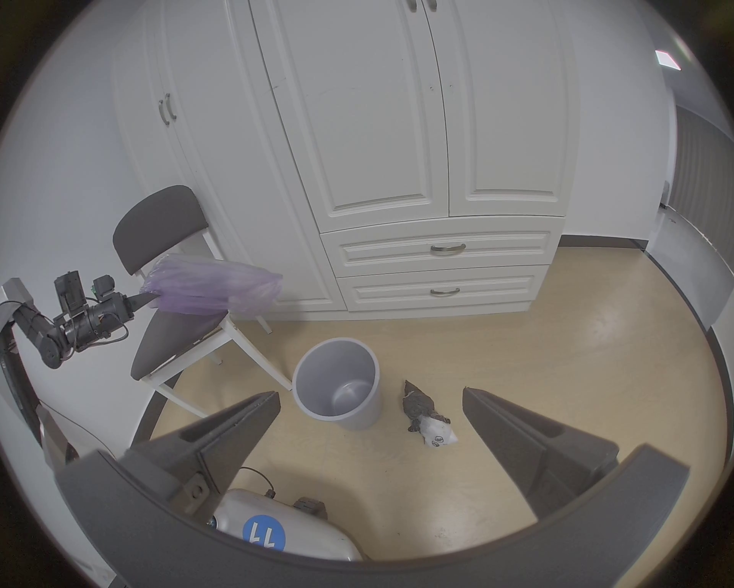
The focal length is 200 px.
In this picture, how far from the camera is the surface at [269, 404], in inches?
3.1 inches.
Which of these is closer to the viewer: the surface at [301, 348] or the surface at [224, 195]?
The surface at [224, 195].
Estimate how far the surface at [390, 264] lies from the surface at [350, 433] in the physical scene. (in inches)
22.5 inches.
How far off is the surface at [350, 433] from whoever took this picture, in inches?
21.8 inches.
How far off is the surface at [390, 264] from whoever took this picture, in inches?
26.0 inches.
